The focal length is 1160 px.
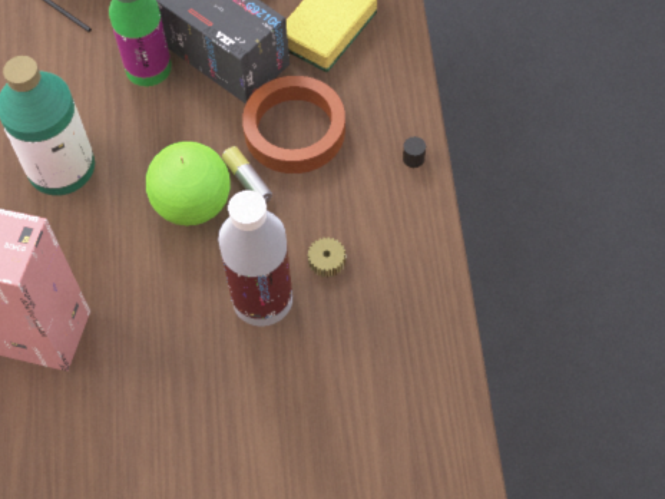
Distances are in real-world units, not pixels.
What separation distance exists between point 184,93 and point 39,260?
32.6 cm

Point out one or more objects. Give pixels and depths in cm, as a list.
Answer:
- sponge (328,20): 120.1 cm

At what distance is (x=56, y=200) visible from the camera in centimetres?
113.9

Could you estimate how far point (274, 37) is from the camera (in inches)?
45.25

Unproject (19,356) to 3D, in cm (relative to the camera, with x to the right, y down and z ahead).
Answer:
(-28.5, 9.7, 104.9)

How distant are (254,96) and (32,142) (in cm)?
23.0

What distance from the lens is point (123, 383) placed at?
41.18 inches

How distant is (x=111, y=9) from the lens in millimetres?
1122

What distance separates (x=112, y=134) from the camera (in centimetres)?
117.4

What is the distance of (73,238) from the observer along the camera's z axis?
111.8 centimetres

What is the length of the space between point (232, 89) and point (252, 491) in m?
0.416

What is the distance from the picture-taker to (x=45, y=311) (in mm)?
965

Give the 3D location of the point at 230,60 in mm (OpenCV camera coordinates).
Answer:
(-101, -185, 1139)

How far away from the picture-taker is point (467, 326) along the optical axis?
3.499ft

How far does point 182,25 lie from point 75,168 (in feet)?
0.591
